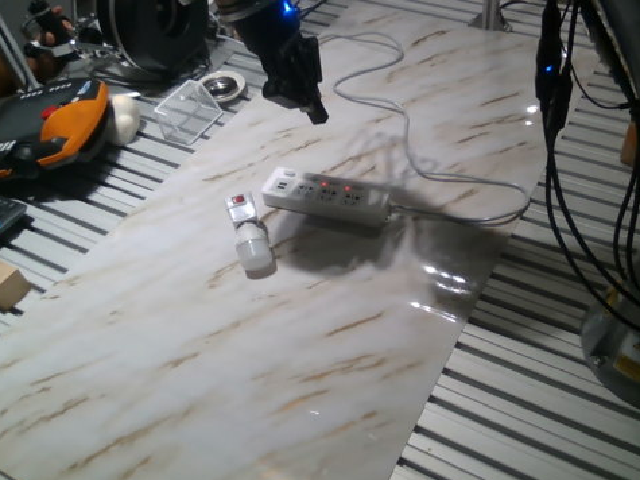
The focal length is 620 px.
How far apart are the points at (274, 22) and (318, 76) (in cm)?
11.6
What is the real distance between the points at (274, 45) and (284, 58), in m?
0.03
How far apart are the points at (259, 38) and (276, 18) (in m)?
0.03
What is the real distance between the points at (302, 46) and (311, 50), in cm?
3.6
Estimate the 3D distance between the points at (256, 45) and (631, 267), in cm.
51.1
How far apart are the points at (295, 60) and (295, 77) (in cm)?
2.2
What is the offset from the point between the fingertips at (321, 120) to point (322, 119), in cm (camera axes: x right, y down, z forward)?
0.4, 0.1, -1.5
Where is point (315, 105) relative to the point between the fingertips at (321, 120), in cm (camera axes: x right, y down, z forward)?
-0.4, -1.4, -2.7
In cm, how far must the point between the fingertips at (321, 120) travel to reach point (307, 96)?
5.2
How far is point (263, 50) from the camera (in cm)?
74.7
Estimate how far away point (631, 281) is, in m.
0.71
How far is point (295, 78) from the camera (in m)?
0.79
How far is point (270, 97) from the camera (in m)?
0.77
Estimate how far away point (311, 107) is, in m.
0.82
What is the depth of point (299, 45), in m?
0.79
